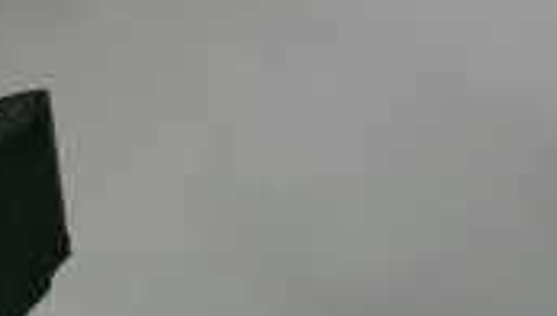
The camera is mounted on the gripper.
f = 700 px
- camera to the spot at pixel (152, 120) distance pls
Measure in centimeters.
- approximately 19.9 cm
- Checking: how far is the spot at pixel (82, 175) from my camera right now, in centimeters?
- approximately 18.9 cm
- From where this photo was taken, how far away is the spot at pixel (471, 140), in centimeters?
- approximately 18.4 cm
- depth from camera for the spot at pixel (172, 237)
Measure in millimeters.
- approximately 175 mm
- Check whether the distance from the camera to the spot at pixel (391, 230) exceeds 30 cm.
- nope
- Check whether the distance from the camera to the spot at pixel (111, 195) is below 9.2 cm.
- nope
